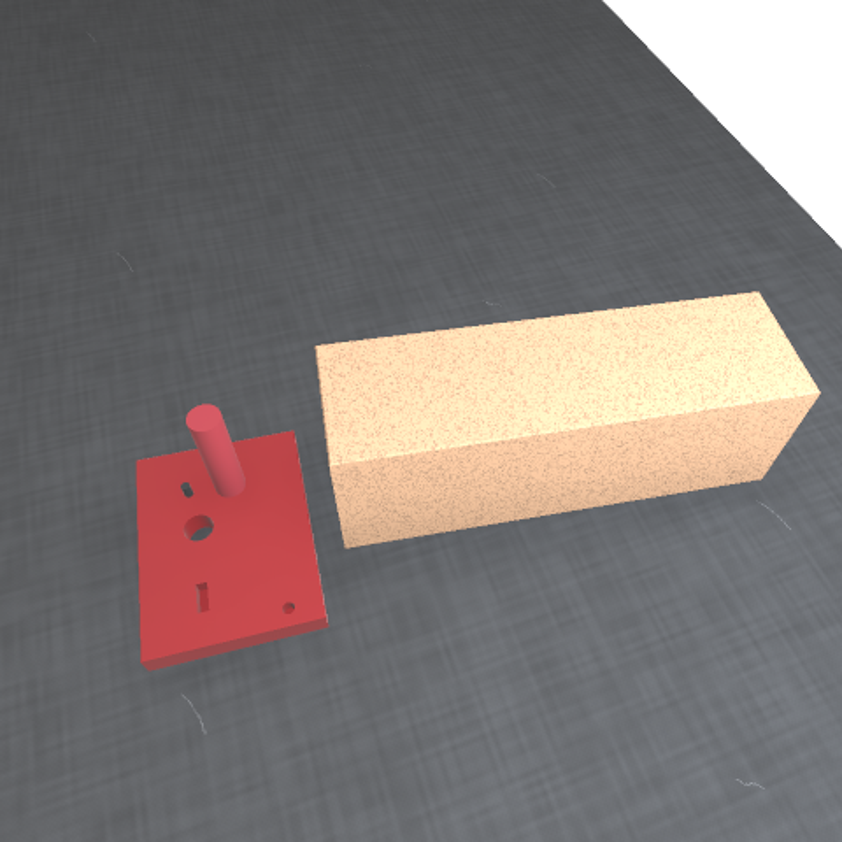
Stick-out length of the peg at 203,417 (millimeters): 59
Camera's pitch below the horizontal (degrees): 54
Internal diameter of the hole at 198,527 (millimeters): 15
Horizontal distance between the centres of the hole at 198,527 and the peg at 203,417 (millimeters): 28
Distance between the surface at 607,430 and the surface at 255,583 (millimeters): 183
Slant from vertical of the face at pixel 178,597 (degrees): 90
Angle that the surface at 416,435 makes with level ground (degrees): 0
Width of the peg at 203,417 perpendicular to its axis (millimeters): 16
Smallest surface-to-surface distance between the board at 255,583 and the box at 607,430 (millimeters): 15
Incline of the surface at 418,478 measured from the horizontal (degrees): 90
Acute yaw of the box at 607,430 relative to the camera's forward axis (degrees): 81
